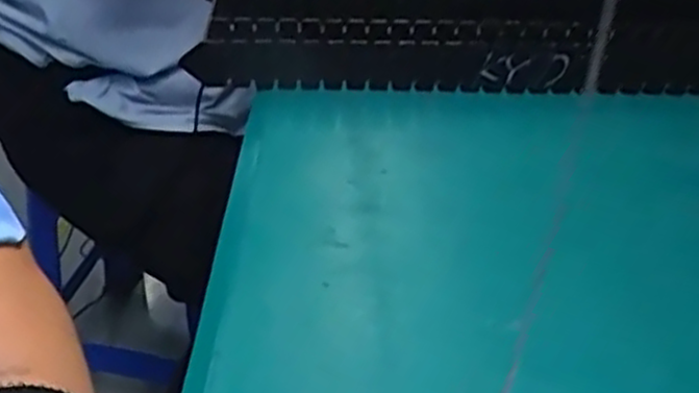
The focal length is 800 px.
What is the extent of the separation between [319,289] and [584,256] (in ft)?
0.461

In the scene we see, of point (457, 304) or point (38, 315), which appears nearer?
point (38, 315)

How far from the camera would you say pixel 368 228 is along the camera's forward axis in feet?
1.344

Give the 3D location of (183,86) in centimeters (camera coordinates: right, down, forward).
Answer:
(-17.8, -11.8, 85.6)

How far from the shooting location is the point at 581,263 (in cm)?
40.8

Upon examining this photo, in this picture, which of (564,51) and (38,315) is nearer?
(38,315)

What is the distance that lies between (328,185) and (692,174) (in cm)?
21.8

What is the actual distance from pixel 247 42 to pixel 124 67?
1.204 feet

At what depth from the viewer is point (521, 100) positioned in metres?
0.547

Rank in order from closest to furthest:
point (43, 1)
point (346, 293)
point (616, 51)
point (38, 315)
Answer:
1. point (38, 315)
2. point (346, 293)
3. point (616, 51)
4. point (43, 1)

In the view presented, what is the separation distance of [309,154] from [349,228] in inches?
2.97

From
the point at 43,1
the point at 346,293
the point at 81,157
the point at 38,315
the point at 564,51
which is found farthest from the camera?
the point at 81,157

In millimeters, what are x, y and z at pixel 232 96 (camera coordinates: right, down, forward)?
(-124, -105, 849)

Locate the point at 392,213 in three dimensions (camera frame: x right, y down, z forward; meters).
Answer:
(0.022, 0.009, 0.425)

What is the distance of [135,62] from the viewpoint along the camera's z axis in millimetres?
817

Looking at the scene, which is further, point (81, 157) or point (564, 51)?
point (81, 157)

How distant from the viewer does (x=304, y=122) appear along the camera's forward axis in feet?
1.630

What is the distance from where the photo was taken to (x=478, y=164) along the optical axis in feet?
1.594

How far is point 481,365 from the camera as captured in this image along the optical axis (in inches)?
13.47

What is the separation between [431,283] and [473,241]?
1.69 inches

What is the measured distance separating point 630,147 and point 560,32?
0.309 feet

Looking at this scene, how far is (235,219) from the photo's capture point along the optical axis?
0.407m

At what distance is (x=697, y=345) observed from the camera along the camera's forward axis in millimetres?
354
